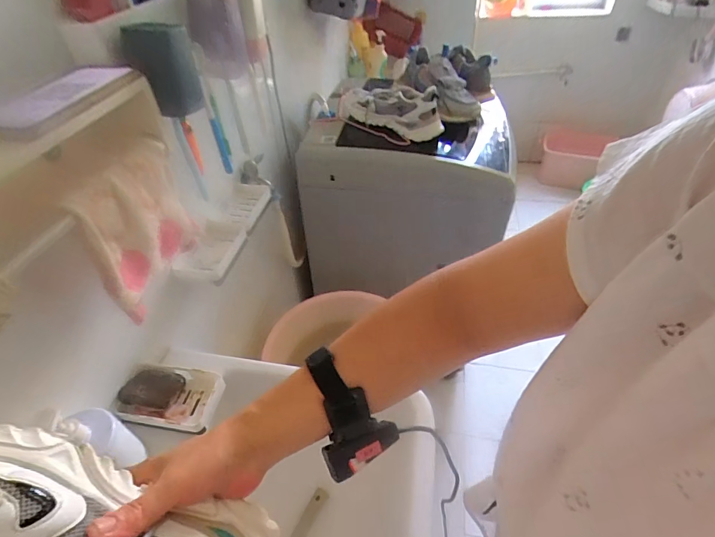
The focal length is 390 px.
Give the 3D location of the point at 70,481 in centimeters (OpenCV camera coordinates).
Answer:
(-19.4, 14.4, 26.1)

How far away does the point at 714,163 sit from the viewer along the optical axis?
0.192 metres

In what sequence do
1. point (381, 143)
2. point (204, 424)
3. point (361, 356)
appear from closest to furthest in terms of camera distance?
point (361, 356), point (204, 424), point (381, 143)

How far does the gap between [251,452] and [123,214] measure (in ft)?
0.942

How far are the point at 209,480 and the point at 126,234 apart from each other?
0.277 meters

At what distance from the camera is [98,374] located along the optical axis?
0.643 m

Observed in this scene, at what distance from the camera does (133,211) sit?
434mm

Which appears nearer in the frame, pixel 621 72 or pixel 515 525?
pixel 515 525

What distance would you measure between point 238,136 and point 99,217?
390 millimetres

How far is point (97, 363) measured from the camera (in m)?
0.633

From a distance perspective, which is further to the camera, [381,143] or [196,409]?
[381,143]

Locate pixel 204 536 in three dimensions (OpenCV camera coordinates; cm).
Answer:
(-11.7, 20.4, 29.5)

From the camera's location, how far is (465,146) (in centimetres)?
102.8

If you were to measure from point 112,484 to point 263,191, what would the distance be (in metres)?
0.630

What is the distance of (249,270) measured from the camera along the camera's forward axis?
1.147m

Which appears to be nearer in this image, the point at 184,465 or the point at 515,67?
the point at 184,465

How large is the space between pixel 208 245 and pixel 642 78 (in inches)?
51.36

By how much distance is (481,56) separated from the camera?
0.964 m

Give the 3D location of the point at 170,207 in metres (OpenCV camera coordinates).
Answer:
(-0.244, -0.080, 0.507)

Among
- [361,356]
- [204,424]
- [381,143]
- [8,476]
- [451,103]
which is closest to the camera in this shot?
[8,476]

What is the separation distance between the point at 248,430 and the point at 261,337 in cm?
100.7

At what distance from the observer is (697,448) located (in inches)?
7.73

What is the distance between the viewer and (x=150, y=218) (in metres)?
0.458
